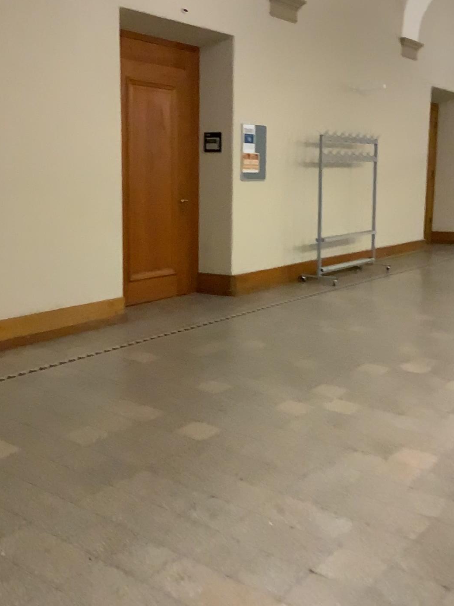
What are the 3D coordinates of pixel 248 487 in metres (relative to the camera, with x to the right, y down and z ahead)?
(0.09, 0.77, 2.95)

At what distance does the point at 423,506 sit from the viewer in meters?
2.80

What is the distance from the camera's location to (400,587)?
228cm

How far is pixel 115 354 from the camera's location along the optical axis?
4.92 metres

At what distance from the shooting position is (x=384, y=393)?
4114 mm

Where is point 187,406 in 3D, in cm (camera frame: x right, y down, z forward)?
(-22, 57, 390)

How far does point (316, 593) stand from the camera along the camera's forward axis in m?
2.25

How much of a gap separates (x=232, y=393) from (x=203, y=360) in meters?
0.70

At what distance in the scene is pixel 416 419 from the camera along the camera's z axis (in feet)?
12.2

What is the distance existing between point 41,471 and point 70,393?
41.0 inches

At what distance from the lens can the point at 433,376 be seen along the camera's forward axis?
440cm

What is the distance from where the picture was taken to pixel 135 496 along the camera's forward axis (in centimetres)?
285

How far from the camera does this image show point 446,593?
7.37ft

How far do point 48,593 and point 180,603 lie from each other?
0.42 m

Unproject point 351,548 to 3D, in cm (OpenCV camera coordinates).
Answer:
(44, 86, 250)
